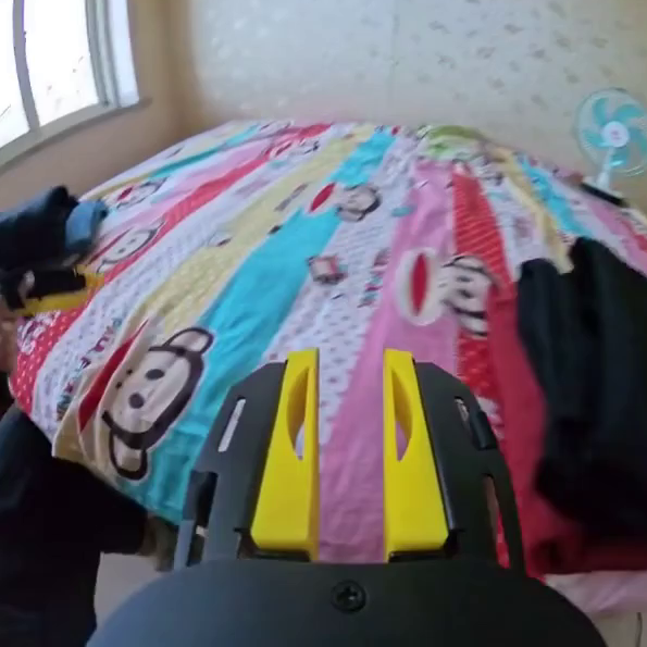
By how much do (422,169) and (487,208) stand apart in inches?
12.29

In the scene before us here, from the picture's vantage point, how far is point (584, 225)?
654 mm

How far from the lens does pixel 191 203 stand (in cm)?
69.0

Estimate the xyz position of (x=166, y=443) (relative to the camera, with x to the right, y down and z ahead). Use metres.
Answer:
(-0.160, 0.115, 0.269)

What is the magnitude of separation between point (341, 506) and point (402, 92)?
5.394ft

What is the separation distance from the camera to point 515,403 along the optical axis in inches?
10.23

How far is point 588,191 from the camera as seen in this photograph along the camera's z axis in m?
0.91

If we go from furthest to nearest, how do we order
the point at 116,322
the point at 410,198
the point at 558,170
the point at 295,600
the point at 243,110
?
1. the point at 243,110
2. the point at 558,170
3. the point at 410,198
4. the point at 116,322
5. the point at 295,600

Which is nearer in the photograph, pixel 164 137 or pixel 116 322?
pixel 116 322

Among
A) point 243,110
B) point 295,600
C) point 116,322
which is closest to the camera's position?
point 295,600

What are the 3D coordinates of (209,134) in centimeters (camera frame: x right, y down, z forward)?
(-59.6, -98.5, 137.8)

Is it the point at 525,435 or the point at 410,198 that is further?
the point at 410,198

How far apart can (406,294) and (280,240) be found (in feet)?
0.81

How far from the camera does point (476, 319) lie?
0.38 metres

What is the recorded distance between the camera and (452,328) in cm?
36.7

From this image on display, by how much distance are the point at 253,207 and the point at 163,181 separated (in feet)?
1.52

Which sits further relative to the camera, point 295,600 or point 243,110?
point 243,110

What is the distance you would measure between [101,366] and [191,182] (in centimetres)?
68.1

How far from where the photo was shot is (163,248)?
1.763 feet

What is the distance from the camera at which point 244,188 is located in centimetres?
73.7

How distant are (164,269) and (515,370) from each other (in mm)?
536

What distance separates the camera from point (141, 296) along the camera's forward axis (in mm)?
432

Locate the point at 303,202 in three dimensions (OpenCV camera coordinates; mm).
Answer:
(-46, -268, 656)
